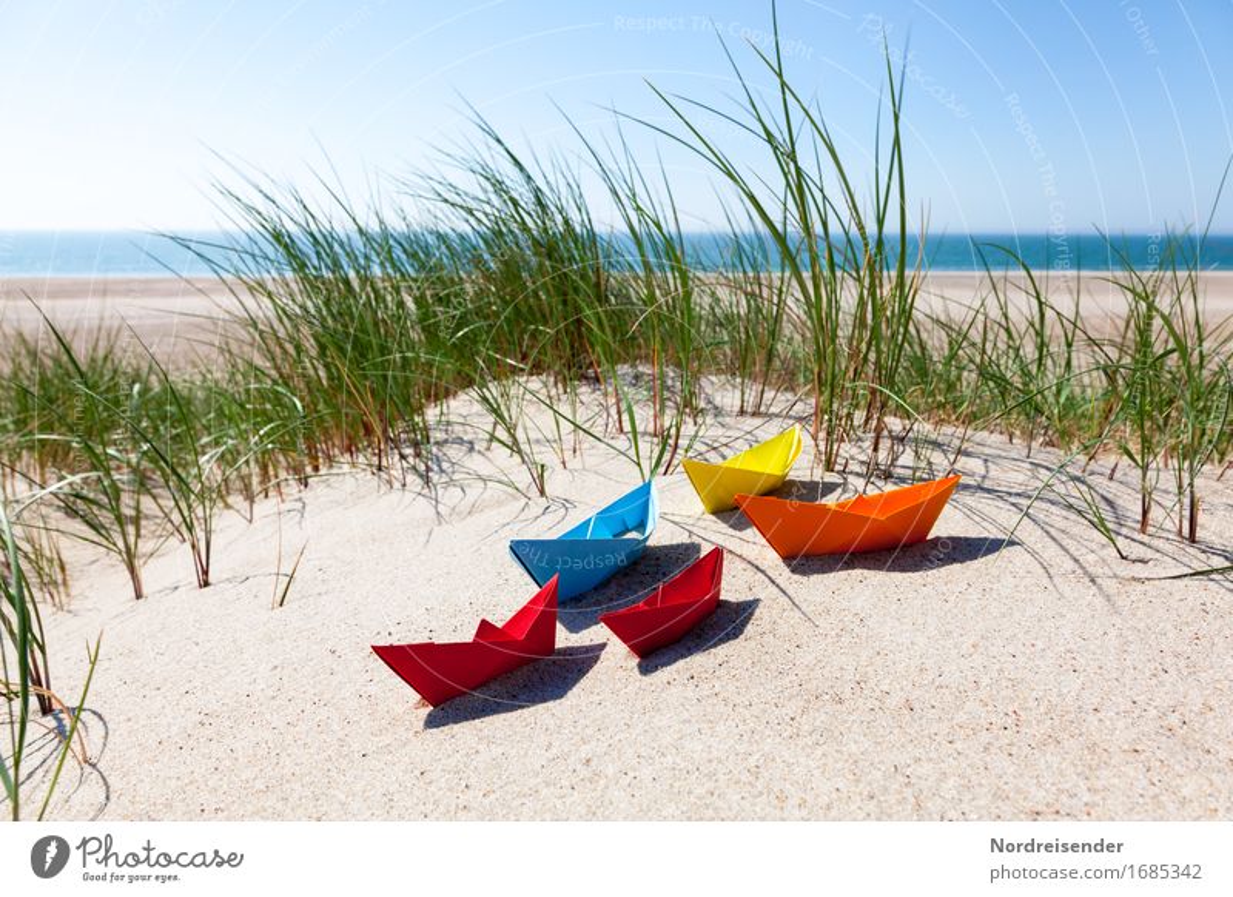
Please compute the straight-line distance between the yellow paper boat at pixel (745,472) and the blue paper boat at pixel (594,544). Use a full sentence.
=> A string stretched from the yellow paper boat at pixel (745,472) to the blue paper boat at pixel (594,544) would measure 18.7 centimetres.
